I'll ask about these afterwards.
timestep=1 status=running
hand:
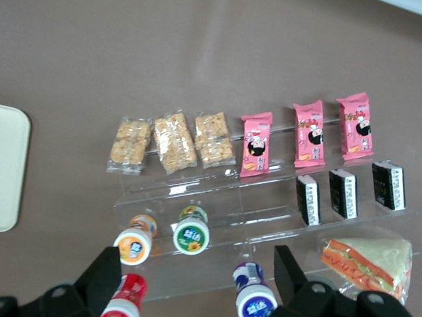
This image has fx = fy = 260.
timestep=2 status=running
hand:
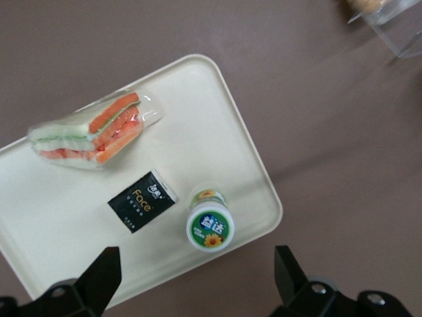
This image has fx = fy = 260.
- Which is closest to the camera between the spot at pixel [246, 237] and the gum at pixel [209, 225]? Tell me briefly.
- The gum at pixel [209, 225], it seems.
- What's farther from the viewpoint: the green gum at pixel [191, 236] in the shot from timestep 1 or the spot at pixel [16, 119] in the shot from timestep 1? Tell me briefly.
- That would be the spot at pixel [16, 119] in the shot from timestep 1.
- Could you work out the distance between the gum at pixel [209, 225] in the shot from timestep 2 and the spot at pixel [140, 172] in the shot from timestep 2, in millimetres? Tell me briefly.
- Looks like 135 mm.
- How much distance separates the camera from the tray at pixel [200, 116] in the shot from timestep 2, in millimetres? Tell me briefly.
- Looks like 359 mm.
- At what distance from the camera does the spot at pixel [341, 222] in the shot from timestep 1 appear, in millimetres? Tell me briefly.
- Depth: 464 mm.
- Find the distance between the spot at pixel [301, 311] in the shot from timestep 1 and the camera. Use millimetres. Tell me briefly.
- 79 mm or so.
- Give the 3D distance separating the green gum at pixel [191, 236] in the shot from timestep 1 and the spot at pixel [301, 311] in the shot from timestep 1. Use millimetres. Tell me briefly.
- I'd say 345 mm.
